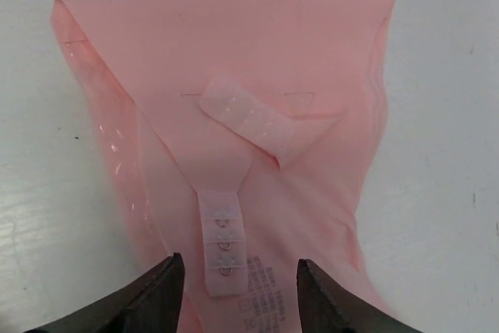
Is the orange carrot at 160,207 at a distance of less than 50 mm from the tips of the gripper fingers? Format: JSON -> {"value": null}
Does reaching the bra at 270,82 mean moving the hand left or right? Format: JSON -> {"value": "right"}
